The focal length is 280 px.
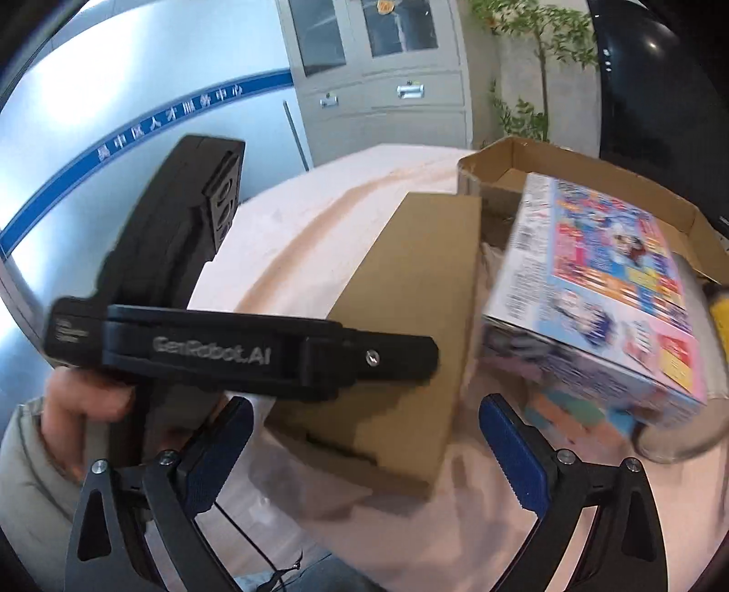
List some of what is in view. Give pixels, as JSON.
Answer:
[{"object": "cabinet", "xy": [382, 77]}, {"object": "open carton", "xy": [587, 178]}]

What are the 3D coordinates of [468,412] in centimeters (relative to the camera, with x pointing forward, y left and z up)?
(23.8, -9.9, -9.6)

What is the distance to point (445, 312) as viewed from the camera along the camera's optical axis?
154 millimetres

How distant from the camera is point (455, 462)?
209mm

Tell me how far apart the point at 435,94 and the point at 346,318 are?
109.9 centimetres

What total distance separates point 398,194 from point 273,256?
29.9 centimetres

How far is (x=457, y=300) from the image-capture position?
157 millimetres

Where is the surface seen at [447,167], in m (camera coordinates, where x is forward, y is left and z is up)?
(0.657, -0.227, 0.385)

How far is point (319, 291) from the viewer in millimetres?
379

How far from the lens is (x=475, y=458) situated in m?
0.207

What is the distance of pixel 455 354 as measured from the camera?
136 millimetres

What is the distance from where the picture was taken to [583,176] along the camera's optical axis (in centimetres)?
44.6

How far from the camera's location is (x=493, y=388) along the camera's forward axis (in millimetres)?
248
